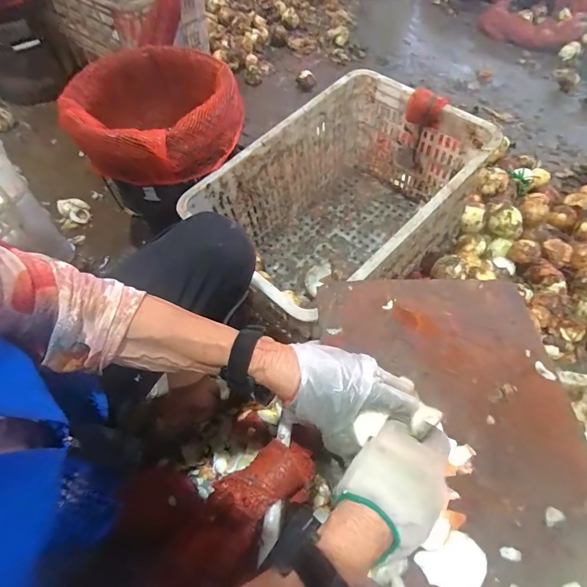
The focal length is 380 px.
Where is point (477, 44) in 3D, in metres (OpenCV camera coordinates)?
(0.822, -1.110, 1.685)

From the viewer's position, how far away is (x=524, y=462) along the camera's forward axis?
42.7 centimetres

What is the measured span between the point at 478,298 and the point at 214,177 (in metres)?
0.51

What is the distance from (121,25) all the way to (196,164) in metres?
0.79

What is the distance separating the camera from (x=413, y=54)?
1641 millimetres

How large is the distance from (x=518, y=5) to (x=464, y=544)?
2.36 metres

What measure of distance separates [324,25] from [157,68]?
1.21 meters

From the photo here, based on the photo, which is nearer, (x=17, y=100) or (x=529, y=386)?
(x=529, y=386)

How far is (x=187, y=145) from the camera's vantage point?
25.76 inches

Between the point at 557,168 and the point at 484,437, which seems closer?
the point at 484,437

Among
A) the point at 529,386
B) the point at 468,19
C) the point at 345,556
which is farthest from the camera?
the point at 468,19

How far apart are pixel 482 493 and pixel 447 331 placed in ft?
0.64

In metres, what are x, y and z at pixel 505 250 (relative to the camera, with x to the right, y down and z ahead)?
(0.518, -0.104, 0.924)

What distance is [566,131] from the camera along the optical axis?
4.328 feet

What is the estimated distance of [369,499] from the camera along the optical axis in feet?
0.93

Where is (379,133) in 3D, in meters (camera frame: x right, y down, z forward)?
(0.210, -0.391, 0.924)

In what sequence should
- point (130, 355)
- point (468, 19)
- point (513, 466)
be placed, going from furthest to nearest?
point (468, 19) → point (513, 466) → point (130, 355)

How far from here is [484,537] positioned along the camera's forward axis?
1.261ft

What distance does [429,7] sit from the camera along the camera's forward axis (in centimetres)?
188.7

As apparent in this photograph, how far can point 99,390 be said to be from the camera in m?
0.40

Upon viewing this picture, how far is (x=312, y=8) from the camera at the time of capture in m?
1.77

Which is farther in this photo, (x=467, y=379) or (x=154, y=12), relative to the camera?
(x=154, y=12)

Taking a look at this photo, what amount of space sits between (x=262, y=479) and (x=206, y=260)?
0.812 feet
